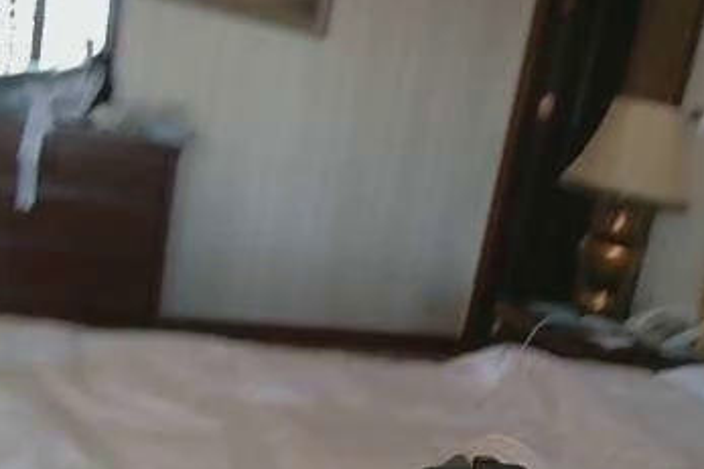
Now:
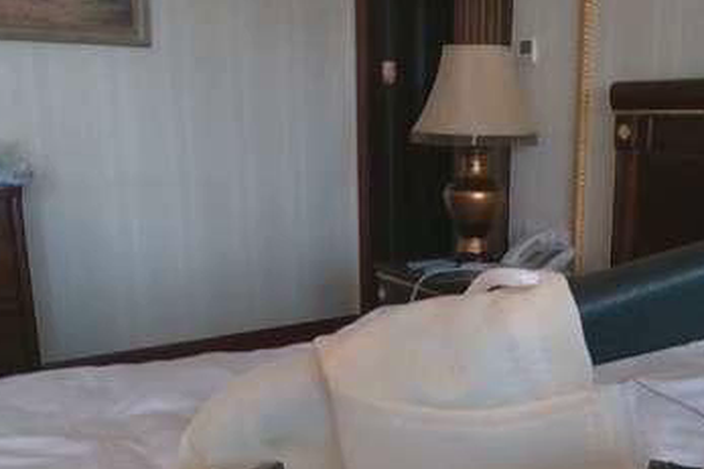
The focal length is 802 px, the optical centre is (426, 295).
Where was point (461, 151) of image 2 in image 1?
[607, 203]
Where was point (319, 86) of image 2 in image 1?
[475, 108]
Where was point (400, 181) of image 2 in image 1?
[532, 217]
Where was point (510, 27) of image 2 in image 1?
[683, 91]
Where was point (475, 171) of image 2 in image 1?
[617, 228]
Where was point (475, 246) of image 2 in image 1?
[599, 302]
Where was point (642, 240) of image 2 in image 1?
out of view
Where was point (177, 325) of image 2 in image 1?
[287, 308]
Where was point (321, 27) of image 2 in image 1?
[490, 51]
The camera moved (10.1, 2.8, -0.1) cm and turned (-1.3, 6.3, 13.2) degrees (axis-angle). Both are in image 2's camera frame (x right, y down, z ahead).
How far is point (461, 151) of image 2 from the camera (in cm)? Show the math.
Same point in image 1: (607, 203)
Lens distortion: small
With the camera's turn undone = (607, 203) rotated by (1.3, -6.3, -13.2) degrees = (490, 158)
Parallax in x = 490 − 461 = 29 px
Pixels from centre = 490 − 426 = 64 px
Depth = (focal length × move right − pixels from centre × move ahead) / parallax = (802 × 10.1 − 64 × (-0.1)) / 29 = (8100.2 − (-6.4)) / 29 = 8106.6 / 29 = 279.5 cm
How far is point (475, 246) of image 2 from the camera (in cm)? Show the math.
Same point in image 1: (599, 302)
Lens distortion: small
With the camera's turn undone = (599, 302) rotated by (1.3, -6.3, -13.2) degrees = (504, 255)
Parallax in x = 504 − 475 = 29 px
Pixels from centre = 504 − 426 = 78 px
Depth = (focal length × move right − pixels from centre × move ahead) / parallax = (802 × 10.1 − 78 × (-0.1)) / 29 = (8100.2 − (-7.8)) / 29 = 8108 / 29 = 279.6 cm
